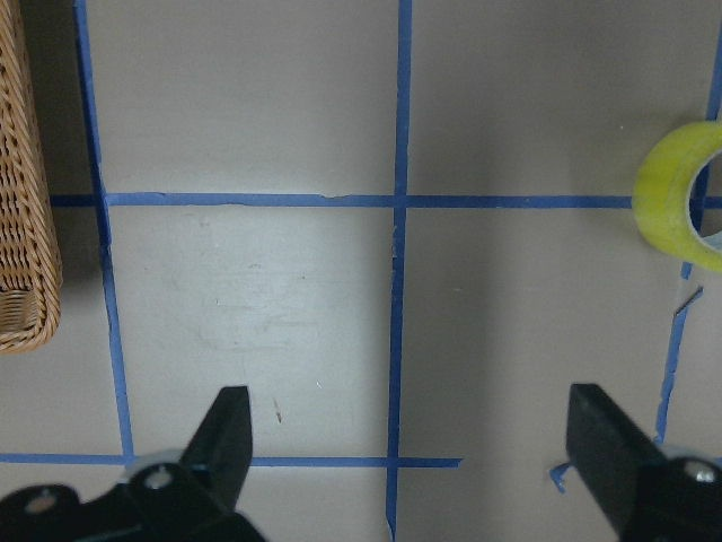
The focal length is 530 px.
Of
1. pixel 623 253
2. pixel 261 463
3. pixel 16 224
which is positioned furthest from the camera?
pixel 261 463

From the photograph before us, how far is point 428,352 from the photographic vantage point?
17.77 inches

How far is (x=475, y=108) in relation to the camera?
402mm

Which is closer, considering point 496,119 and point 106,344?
point 496,119

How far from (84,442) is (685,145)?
547 millimetres

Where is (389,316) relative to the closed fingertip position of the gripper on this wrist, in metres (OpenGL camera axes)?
(0.005, -0.001, -0.284)

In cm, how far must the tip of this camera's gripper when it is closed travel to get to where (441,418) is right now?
32.5

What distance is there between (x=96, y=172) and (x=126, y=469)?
0.266 metres

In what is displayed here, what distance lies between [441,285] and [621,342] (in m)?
0.163

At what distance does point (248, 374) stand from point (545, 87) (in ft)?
1.095

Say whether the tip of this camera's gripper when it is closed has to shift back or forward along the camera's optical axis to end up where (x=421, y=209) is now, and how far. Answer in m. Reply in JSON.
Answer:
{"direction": "forward", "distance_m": 0.261}

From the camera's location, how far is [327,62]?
39.3 centimetres

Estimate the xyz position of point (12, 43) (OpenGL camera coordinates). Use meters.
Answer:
(-0.228, 0.144, -0.334)

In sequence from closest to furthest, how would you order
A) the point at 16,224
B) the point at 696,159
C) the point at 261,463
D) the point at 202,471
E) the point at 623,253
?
the point at 202,471
the point at 696,159
the point at 16,224
the point at 623,253
the point at 261,463

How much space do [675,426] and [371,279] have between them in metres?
0.303

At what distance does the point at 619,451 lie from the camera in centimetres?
11.3

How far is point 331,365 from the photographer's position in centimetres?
45.4

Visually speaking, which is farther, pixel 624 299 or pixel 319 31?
pixel 624 299

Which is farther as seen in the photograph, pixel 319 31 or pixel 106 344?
pixel 106 344

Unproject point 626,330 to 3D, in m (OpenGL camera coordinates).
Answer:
(0.218, -0.052, -0.447)

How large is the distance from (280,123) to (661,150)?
28.9cm

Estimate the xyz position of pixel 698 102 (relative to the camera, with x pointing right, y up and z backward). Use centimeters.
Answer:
(25.2, 12.8, -40.3)

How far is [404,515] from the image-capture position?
49.1cm

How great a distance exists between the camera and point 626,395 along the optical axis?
1.516ft

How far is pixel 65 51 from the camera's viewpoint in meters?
0.390

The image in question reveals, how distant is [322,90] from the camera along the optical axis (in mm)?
398

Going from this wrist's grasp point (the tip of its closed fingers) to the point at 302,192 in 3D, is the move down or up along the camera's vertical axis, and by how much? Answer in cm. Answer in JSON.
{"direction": "up", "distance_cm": 9.9}
